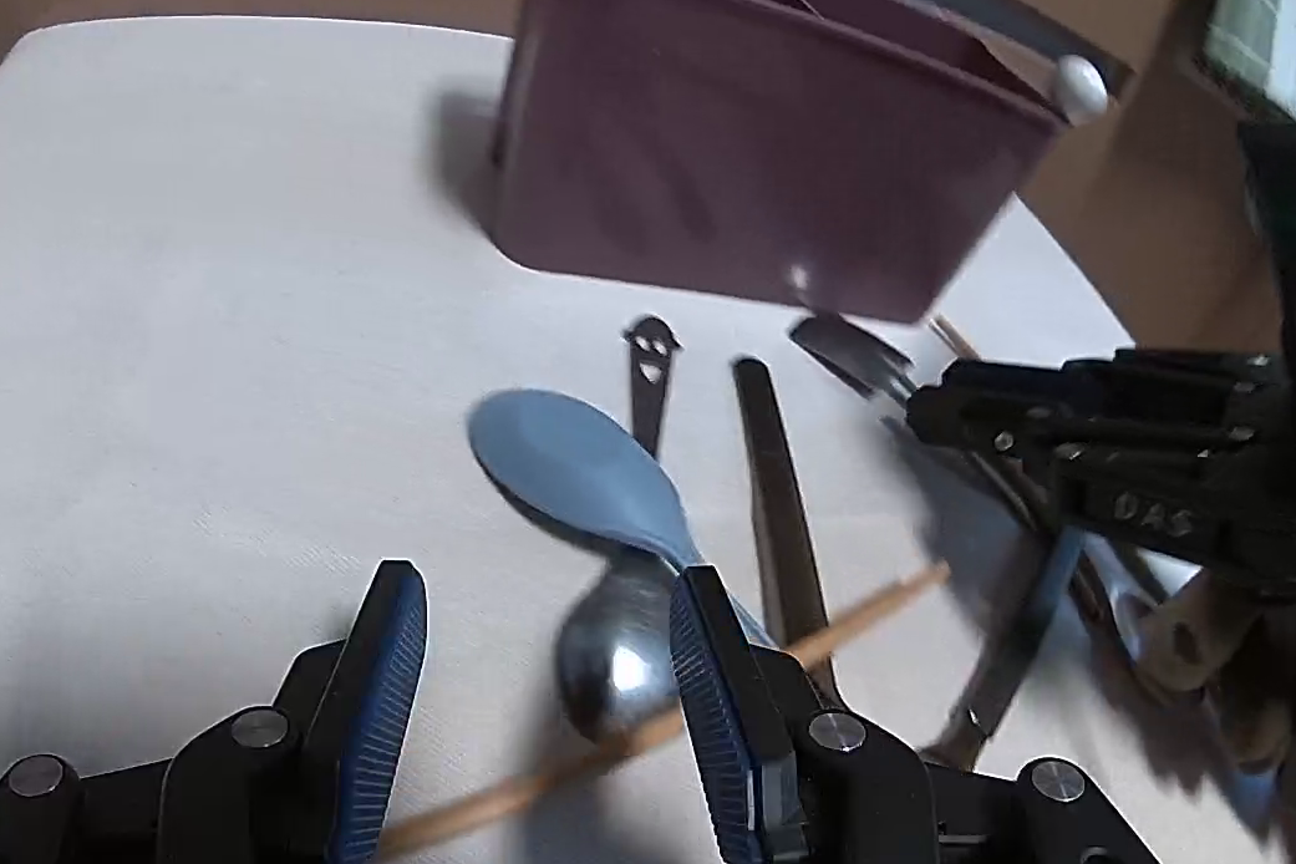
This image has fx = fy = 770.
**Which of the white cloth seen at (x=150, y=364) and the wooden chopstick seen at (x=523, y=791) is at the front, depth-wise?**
wooden chopstick

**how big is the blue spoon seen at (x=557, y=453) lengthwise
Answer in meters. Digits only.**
0.063

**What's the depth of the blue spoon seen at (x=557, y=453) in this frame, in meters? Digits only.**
0.179

